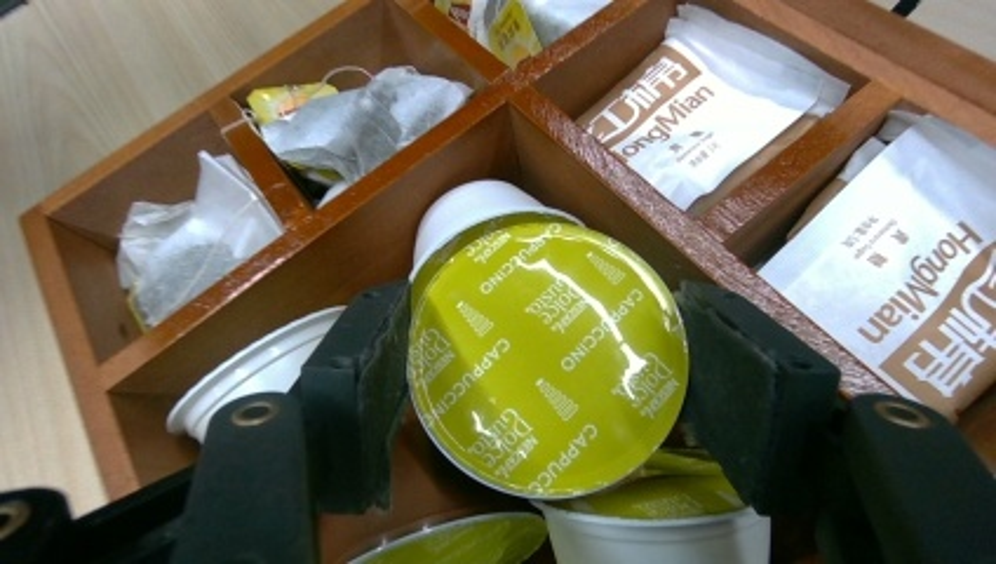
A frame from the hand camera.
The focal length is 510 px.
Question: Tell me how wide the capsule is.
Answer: About 4.6cm.

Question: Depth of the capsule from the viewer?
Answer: About 8.4cm.

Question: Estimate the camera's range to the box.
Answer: About 11.9cm.

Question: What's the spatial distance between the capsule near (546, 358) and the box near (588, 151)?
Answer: About 5.7cm.

